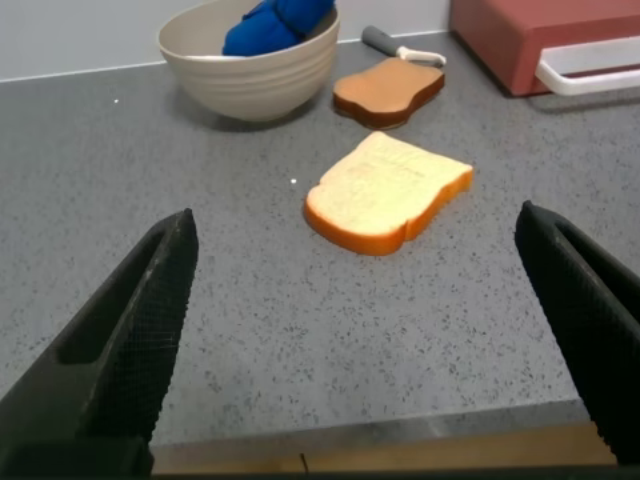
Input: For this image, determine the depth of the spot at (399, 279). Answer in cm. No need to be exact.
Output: 32
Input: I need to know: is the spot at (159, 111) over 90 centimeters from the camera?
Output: no
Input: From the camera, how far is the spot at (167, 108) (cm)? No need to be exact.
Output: 54
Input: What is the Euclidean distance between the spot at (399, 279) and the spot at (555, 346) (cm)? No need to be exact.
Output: 11
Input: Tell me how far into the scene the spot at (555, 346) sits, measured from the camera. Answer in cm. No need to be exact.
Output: 28
